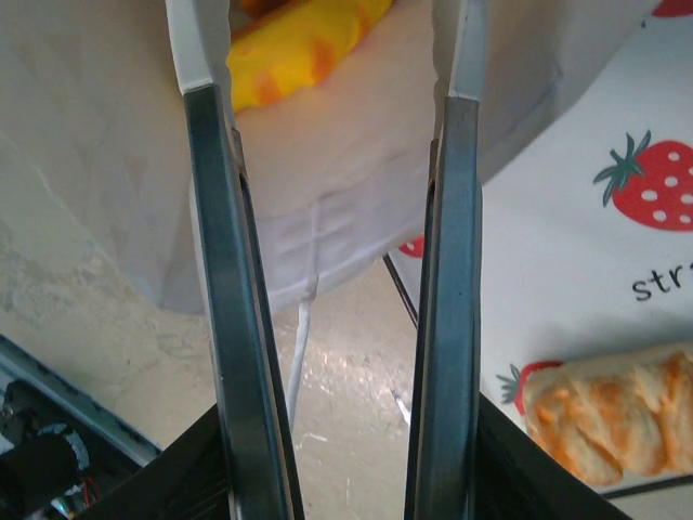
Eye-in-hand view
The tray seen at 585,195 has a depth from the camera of 24 cm.
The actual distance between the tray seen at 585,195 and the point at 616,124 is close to 4 cm.
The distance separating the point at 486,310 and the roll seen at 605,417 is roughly 9 cm.
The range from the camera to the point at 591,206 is 24 cm.
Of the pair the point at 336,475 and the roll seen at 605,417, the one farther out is the point at 336,475.
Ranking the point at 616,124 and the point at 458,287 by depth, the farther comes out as the point at 616,124.
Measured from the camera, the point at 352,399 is 31 cm away.
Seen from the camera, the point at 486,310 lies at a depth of 27 cm.
